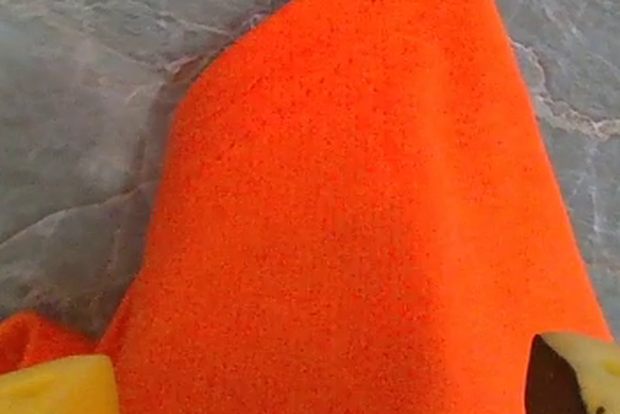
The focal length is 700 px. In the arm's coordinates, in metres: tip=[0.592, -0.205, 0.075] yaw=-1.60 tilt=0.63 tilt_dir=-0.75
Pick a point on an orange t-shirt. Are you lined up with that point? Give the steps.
Orange t-shirt: pixel (361, 260)
Going straight down, the gripper lands at: (245, 314)
Offset right in the picture ≈ 0.022 m
Offset up in the picture ≈ 0.009 m
Picture right, in the arm's axes = (cos(yaw), sin(yaw)) = (cos(-1.60), sin(-1.60)) = (-0.029, -1.000)
Picture up, in the arm's axes = (-sin(yaw), cos(yaw)) = (1.000, -0.029)
Move = offset right · picture right + offset up · picture up = 0.022 · (-0.029, -1.000) + 0.009 · (1.000, -0.029) = (0.008, -0.022) m
Goal = tip + move = (0.592, -0.205) + (0.008, -0.022) = (0.600, -0.227) m
Distance to move = √(0.008² + (-0.022)²) = 0.023 m
Lined up (within 0.02 m)? 0.023 ≥ 0.02, so no
